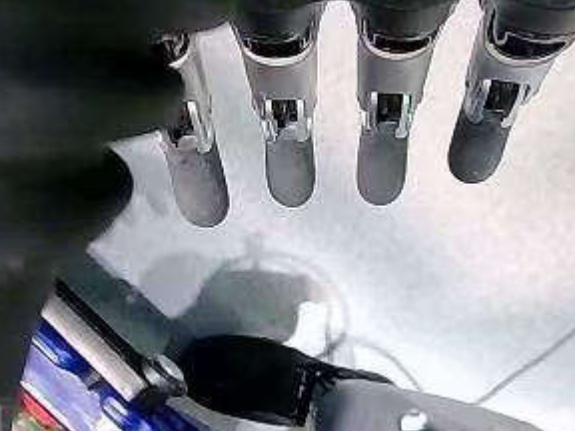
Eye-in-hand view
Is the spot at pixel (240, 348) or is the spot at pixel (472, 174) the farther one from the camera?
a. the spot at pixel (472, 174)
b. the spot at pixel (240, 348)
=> b
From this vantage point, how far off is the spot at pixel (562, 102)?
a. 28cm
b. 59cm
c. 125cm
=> b
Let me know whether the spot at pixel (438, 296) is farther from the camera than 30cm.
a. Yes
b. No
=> a
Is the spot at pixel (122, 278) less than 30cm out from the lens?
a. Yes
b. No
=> b
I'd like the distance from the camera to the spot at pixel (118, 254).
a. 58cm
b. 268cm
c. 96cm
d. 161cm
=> a
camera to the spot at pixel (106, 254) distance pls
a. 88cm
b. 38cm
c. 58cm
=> c
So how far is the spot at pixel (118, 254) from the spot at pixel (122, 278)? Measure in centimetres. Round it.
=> 2cm.
